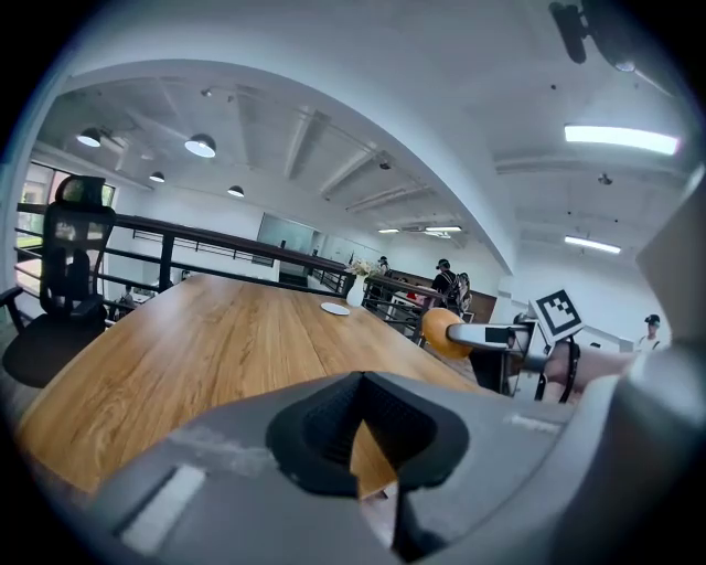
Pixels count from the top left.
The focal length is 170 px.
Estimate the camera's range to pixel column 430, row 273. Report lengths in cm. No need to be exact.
543
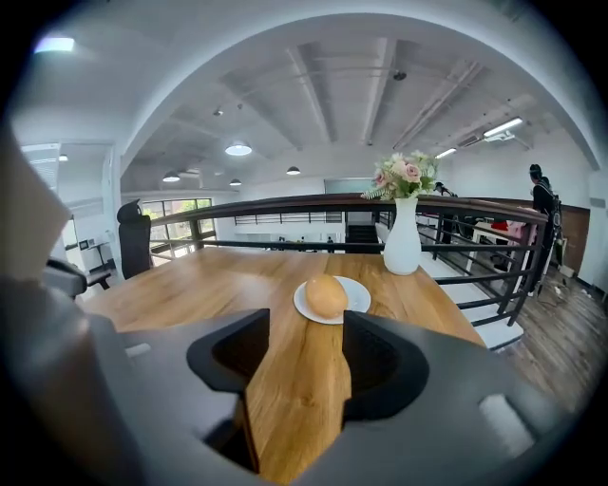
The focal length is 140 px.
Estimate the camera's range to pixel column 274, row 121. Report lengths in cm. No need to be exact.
337
